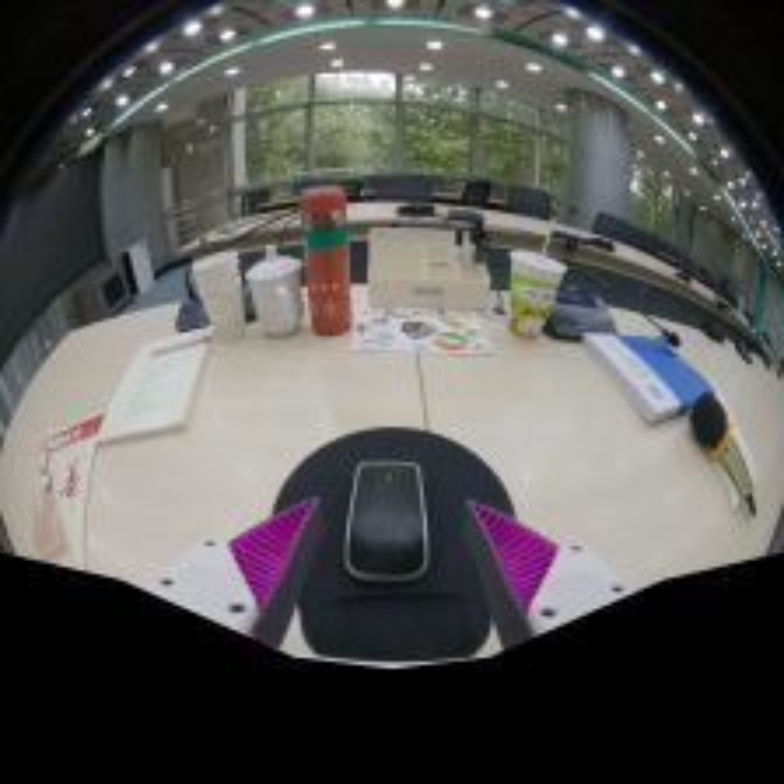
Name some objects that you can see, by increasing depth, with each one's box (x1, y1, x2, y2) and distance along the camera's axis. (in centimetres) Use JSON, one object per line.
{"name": "black mouse pad", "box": [273, 427, 514, 662], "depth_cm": 17.4}
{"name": "black computer mouse", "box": [343, 462, 430, 581], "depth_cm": 22.1}
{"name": "red thermos bottle", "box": [301, 186, 350, 336], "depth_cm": 34.8}
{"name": "white paper document", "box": [98, 329, 214, 444], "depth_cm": 34.9}
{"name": "green paper cup", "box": [508, 252, 567, 340], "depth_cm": 38.4}
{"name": "white lidded mug", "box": [245, 245, 304, 336], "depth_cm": 39.9}
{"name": "colorful sticker sheet", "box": [350, 308, 494, 357], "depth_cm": 48.0}
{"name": "beige box", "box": [368, 228, 490, 312], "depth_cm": 53.6}

